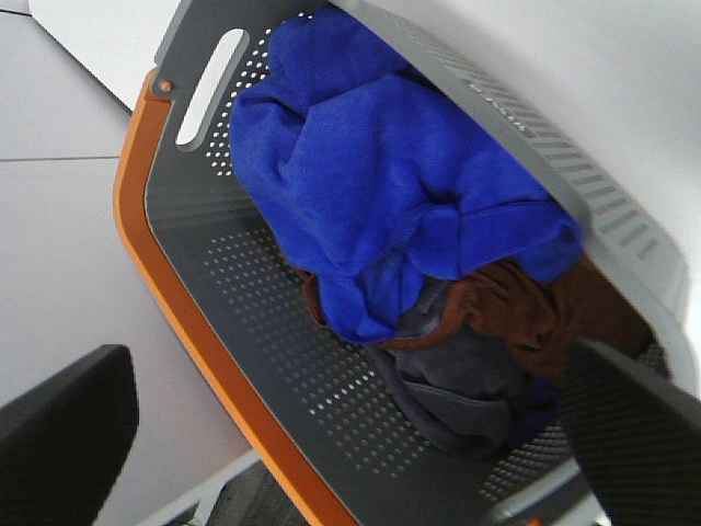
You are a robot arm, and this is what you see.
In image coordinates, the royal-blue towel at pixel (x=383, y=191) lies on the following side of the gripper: right.
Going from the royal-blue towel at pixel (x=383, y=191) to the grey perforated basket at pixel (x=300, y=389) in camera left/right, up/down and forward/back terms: 6.6 cm to the left, 15.8 cm down and 1.3 cm forward.
